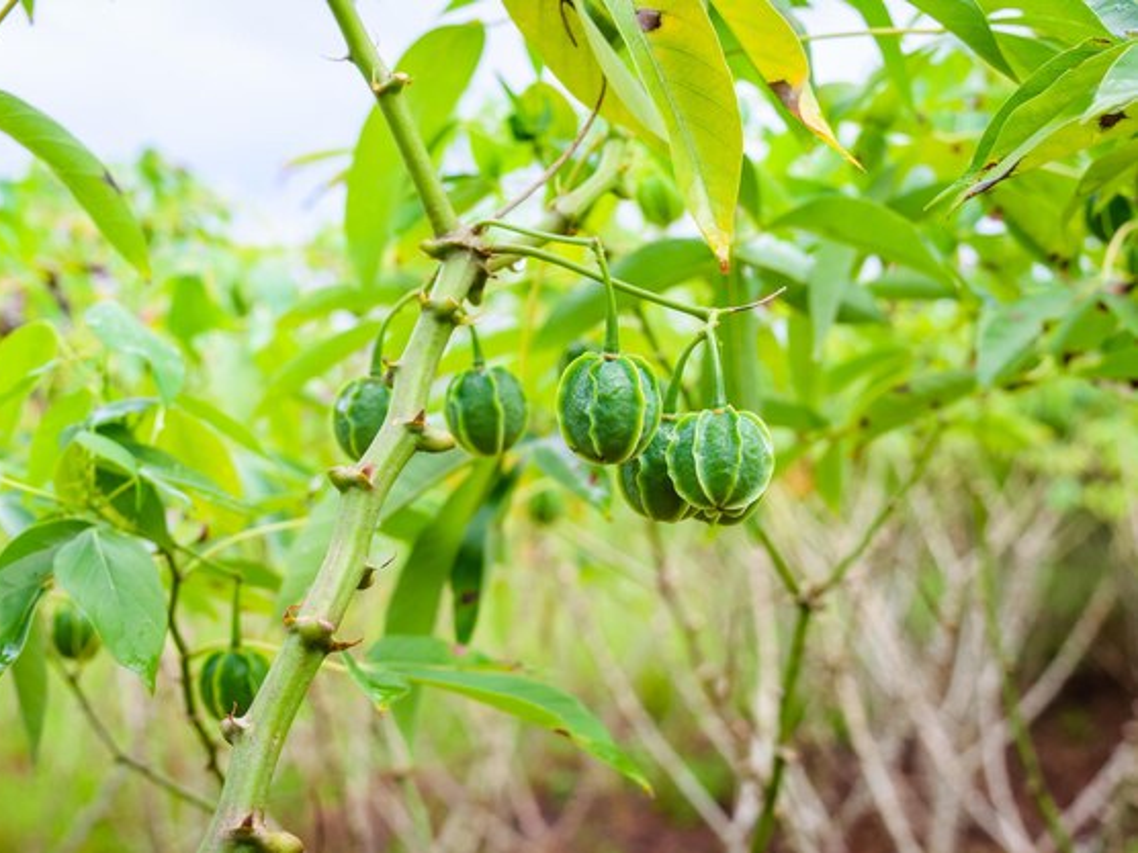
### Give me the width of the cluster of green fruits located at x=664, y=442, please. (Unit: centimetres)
3.2 cm.

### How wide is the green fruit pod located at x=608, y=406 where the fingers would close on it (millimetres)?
14 mm.

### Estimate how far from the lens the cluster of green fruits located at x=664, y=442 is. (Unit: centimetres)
24.9 cm.

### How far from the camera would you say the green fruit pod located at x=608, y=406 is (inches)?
9.5 in.

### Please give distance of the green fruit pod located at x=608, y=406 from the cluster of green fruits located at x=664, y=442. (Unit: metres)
0.013 m.

